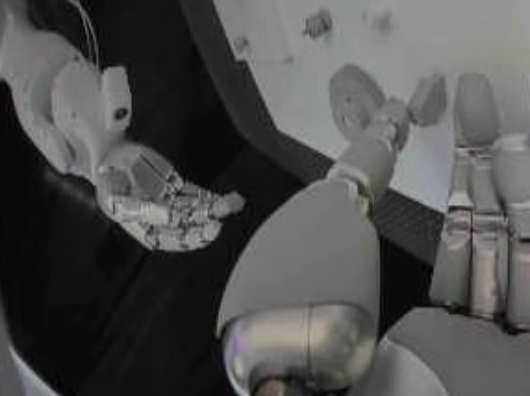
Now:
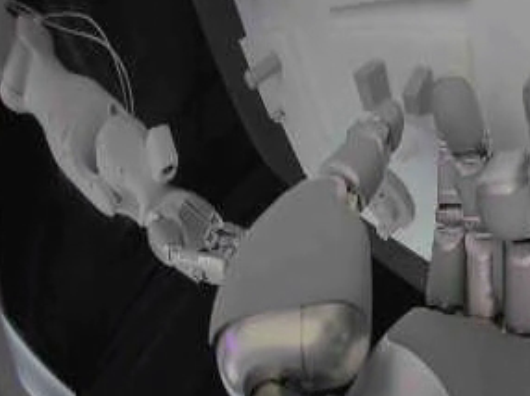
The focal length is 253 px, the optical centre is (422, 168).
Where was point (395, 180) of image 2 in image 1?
[362, 73]
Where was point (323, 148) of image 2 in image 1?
[287, 72]
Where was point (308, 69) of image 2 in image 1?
out of view
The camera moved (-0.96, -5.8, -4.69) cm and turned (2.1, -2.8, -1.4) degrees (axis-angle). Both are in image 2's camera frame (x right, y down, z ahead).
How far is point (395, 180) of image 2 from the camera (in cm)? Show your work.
In image 1: (362, 73)
Lens distortion: too large to triangulate
Estimated depth ≈ 22.6 cm
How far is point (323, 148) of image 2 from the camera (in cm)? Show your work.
In image 1: (287, 72)
Lens distortion: too large to triangulate
Estimated depth ≈ 30.0 cm
